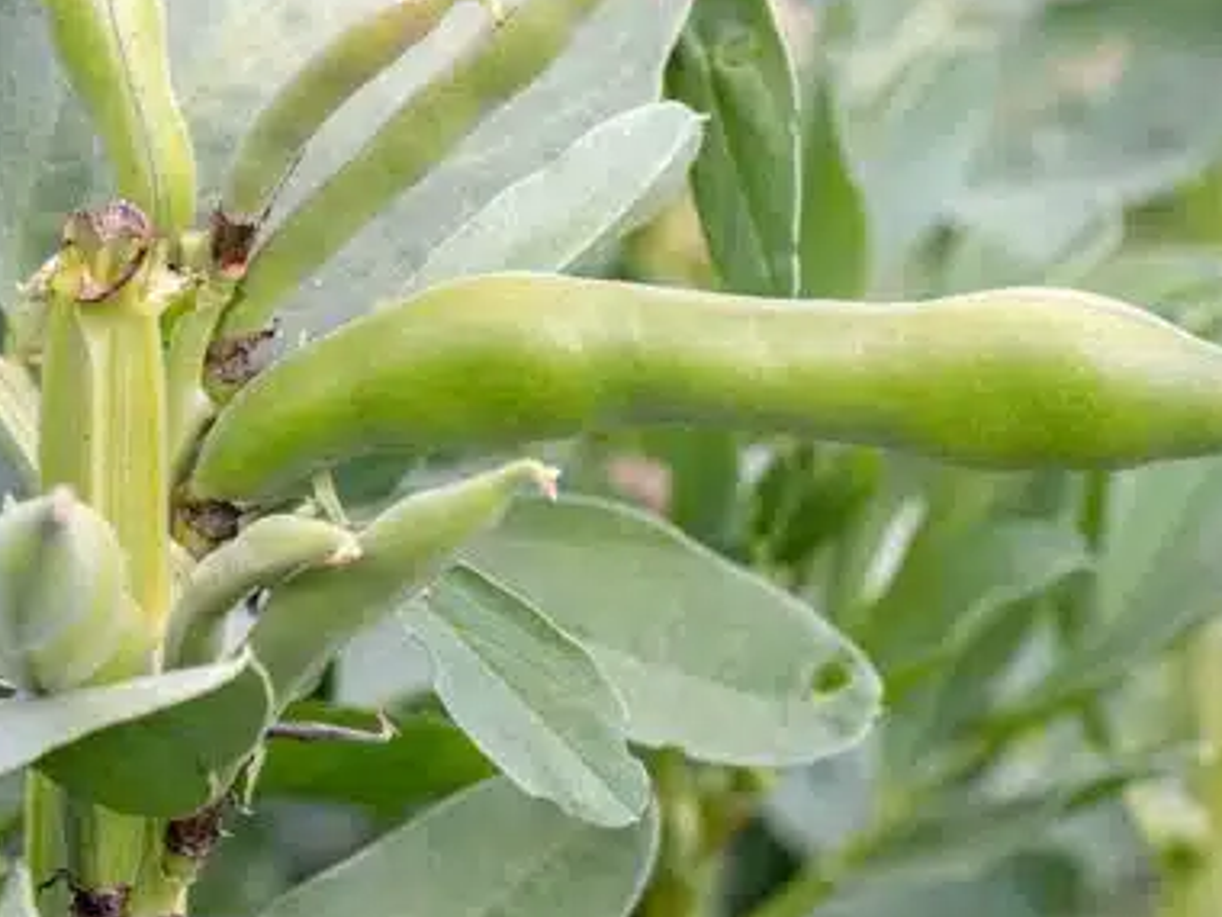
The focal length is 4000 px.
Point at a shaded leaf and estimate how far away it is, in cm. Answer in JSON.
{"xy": [528, 699], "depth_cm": 45.5}
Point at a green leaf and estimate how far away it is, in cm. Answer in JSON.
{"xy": [686, 635], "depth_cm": 48.9}
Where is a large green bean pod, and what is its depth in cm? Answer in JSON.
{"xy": [754, 381], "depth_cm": 42.0}
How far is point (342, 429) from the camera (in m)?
0.425
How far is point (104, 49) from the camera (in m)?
0.429
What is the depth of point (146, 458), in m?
0.421
